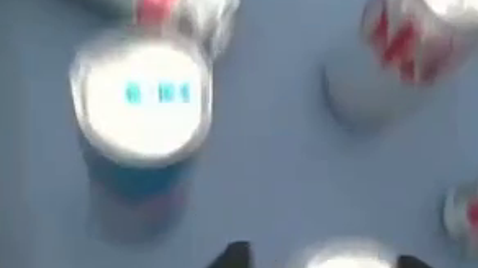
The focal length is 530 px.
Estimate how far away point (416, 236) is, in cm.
34.4
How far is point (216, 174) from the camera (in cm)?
32.0
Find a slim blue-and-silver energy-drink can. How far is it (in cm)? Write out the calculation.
Position in the image: (141, 79)
Edges: (81, 138), (208, 129)
Apparent span = √((208 - 81)² + (138 - 129)²) = 127 px
Physical span ≈ 4.5 cm
Distance = focal length × physical span / apparent span = 530 × 4.5 / 127 = 18.8 cm
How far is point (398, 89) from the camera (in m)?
0.314
